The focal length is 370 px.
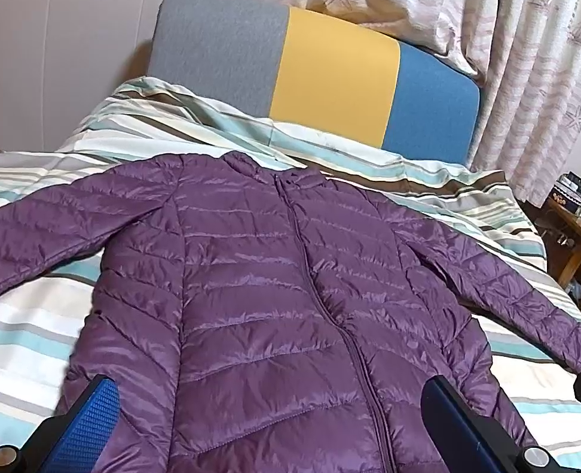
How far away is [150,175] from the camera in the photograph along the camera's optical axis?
0.49 meters

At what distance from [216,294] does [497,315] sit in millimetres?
421

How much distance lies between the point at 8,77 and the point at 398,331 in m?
1.71

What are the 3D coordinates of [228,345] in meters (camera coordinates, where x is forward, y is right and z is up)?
(0.279, -0.049, -0.085)

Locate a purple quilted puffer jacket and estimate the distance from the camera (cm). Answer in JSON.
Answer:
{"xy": [271, 331], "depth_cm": 30.0}

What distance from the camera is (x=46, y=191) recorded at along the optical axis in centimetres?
40.3

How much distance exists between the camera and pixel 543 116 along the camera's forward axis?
4.199 feet

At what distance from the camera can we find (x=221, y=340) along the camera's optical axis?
0.28 m

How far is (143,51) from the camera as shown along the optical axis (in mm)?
1192

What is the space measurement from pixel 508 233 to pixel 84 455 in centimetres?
114.6

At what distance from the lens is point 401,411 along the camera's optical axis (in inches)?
9.91

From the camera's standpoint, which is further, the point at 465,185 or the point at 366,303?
the point at 465,185

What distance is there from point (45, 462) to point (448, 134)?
1.38m

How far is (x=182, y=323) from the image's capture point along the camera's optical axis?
0.30m

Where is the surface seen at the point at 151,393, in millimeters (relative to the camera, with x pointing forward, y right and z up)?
(230, -98, -109)

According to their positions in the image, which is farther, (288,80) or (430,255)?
(288,80)

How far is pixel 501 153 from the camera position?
4.479 feet

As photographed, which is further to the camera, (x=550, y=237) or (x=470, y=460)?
(x=550, y=237)
